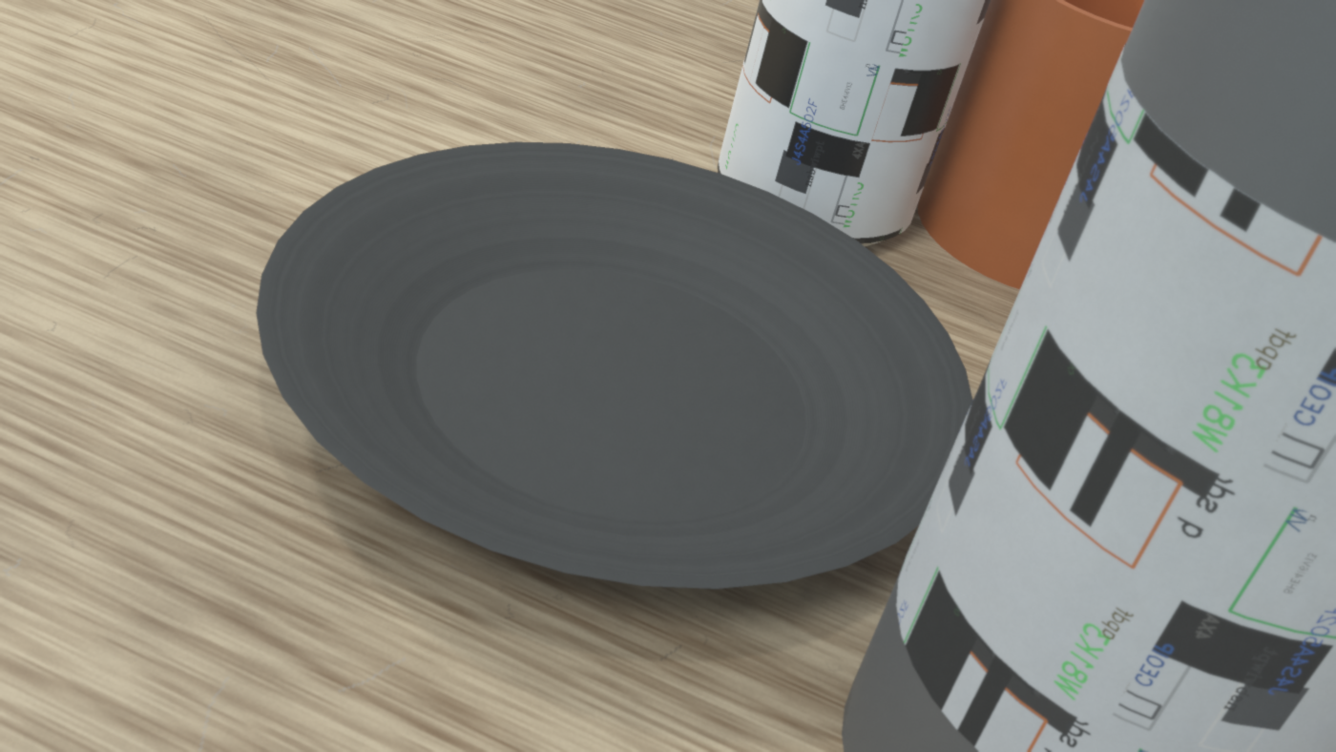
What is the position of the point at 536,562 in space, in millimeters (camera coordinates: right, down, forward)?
(-27, 38, 294)

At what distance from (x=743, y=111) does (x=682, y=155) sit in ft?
0.151

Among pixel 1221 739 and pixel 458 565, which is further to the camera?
pixel 458 565

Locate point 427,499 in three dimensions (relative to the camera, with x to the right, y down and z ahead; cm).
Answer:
(-5.2, 2.7, 30.7)

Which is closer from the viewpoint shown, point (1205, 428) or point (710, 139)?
point (1205, 428)

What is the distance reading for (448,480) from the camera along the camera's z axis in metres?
0.326

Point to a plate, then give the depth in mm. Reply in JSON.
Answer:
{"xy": [613, 364], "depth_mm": 385}

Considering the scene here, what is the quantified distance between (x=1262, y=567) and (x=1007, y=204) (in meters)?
0.260

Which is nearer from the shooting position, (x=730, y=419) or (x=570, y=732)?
(x=570, y=732)

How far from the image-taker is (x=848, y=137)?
1.423 feet

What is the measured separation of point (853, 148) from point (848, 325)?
0.063m

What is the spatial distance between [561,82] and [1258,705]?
1.177 ft

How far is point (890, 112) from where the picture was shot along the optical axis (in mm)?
429

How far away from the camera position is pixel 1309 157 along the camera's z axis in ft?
0.597

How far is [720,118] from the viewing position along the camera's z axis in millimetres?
522

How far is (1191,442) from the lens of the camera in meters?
0.207

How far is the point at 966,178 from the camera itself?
46.5cm

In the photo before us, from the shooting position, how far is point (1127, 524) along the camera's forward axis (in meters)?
0.219
